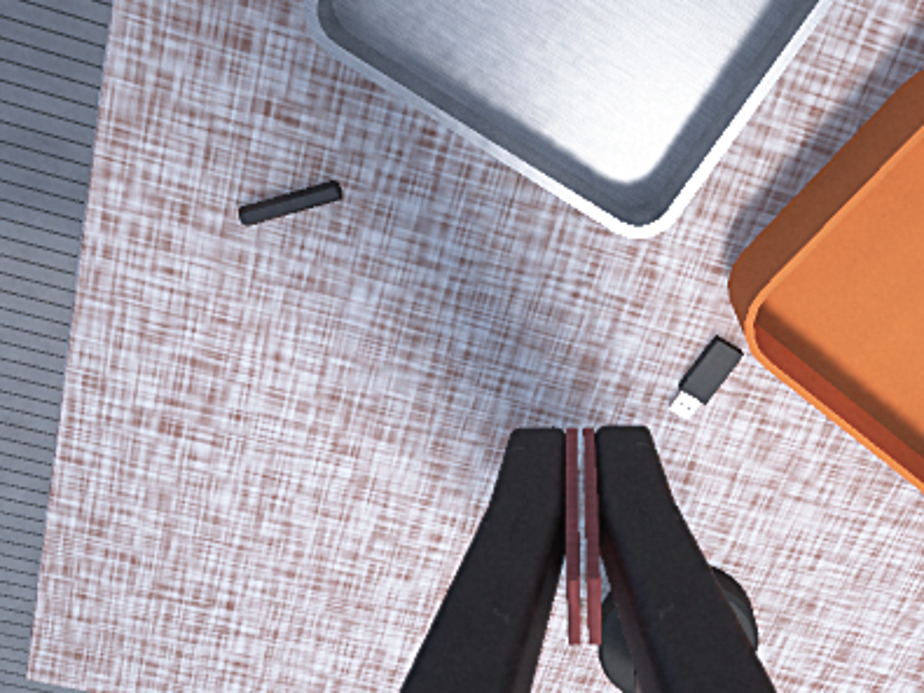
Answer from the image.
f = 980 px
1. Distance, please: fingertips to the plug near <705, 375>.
0.347 meters
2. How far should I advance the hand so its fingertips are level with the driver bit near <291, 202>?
0.300 meters
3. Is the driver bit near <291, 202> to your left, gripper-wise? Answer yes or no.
yes
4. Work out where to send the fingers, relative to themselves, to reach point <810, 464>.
0.123 meters to the right, 0.220 meters down, 0.306 meters forward
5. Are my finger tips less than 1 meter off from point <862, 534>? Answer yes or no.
yes
